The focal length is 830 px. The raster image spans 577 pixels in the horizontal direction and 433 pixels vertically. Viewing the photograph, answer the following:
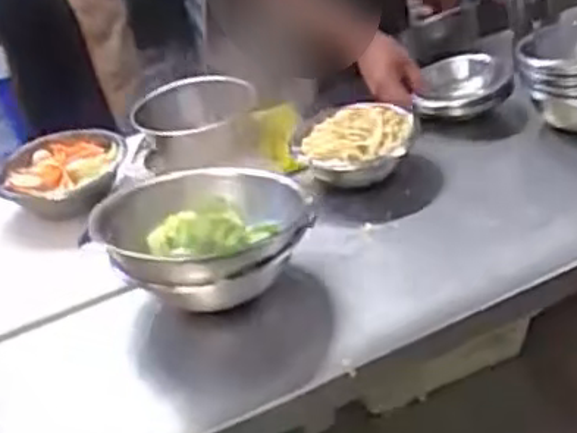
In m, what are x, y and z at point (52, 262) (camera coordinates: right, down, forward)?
(-0.294, 0.056, 1.077)

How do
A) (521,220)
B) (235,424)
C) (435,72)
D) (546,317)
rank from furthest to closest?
(546,317) > (435,72) > (521,220) > (235,424)

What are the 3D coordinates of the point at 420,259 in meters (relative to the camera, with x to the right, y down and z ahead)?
(0.162, 0.052, 1.011)

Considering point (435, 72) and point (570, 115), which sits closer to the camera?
point (570, 115)

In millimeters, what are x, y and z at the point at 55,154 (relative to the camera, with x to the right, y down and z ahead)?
(-303, -81, 1115)

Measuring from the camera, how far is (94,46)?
7.277ft

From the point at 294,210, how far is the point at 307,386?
0.208m

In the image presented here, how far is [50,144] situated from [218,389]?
470mm

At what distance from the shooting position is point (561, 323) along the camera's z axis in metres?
1.470

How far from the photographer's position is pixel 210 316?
35.30 inches

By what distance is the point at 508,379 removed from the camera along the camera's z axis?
1239 mm

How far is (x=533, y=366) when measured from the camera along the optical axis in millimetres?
1244

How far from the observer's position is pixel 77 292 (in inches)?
42.59

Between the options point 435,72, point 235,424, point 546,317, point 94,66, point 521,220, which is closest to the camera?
point 235,424

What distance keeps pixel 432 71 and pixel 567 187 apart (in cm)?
29.5

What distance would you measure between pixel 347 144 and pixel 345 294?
0.621 ft

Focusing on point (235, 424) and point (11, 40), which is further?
point (11, 40)

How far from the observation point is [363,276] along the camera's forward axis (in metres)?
1.004

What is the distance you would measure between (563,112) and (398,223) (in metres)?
0.264

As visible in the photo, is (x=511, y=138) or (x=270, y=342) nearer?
(x=270, y=342)

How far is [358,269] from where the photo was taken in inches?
39.53

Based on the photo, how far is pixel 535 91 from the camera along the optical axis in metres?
1.063

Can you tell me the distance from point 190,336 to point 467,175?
403mm
